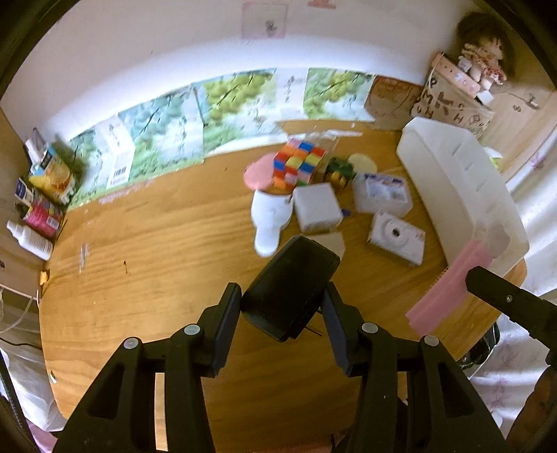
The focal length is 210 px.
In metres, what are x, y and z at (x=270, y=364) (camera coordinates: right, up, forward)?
(-0.010, -0.154, 0.217)

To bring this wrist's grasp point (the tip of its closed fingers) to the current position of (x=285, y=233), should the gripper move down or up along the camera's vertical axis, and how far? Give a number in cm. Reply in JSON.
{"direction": "up", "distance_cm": 3.4}

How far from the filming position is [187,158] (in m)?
0.34

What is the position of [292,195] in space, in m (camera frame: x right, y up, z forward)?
(0.018, 0.051, 0.285)

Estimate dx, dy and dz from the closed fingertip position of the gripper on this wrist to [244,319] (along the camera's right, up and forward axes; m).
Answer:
(-0.041, -0.069, 0.108)

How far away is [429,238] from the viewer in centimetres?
29.1

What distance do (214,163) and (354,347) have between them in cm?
33.7

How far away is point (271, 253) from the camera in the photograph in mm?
262

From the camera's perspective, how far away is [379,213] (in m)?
0.28

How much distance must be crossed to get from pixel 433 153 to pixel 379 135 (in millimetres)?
155

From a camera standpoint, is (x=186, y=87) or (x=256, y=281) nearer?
(x=256, y=281)

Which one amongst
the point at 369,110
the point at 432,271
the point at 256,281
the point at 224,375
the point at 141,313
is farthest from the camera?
the point at 369,110

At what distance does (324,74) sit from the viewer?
0.33 meters

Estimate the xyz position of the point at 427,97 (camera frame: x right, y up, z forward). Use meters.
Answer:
(0.362, 0.331, 0.346)

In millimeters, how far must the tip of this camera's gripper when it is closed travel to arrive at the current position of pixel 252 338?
137

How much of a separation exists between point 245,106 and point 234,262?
30.4cm

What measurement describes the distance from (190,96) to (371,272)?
41.4 cm

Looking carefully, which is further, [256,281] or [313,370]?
[313,370]

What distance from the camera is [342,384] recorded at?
207mm

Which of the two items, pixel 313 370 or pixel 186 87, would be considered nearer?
pixel 313 370

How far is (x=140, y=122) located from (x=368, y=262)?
1.535ft

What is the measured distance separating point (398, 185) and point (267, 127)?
257 millimetres

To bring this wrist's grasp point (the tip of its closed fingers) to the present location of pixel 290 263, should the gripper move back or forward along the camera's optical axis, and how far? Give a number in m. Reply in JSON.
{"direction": "back", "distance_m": 0.021}

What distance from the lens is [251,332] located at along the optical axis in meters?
0.23

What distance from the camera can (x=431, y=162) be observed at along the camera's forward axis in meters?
0.27

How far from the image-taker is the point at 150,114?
30.4 cm

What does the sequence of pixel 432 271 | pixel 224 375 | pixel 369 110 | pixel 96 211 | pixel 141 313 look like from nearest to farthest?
pixel 224 375 → pixel 141 313 → pixel 432 271 → pixel 96 211 → pixel 369 110
